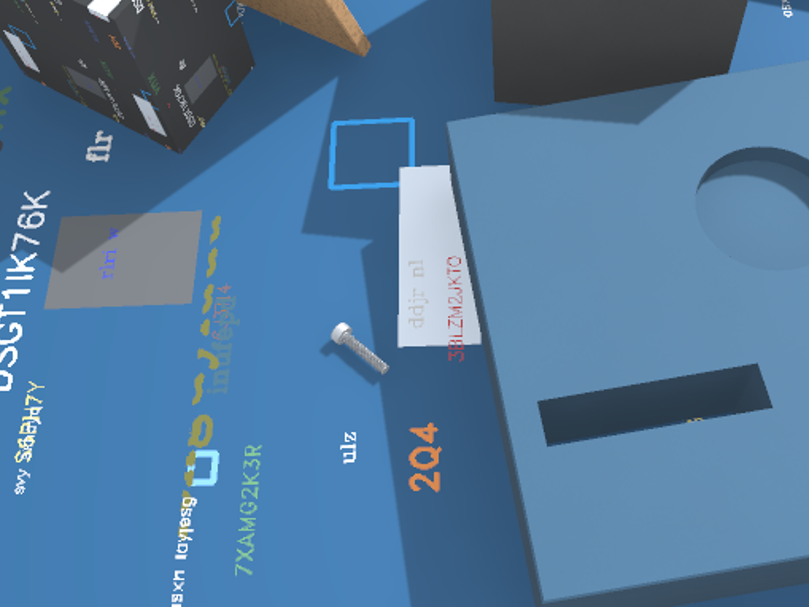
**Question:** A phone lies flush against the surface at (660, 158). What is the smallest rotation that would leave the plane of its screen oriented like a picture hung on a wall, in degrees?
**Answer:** 90°.

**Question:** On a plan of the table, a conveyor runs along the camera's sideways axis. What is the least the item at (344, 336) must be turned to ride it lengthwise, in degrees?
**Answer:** 43°.

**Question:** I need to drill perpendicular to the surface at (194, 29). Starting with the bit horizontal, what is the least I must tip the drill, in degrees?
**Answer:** 0°.

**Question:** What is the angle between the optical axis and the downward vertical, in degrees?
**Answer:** 26°.

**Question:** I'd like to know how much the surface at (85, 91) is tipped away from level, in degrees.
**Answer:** 90°.

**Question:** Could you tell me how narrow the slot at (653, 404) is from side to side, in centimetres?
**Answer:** 1.1 cm.

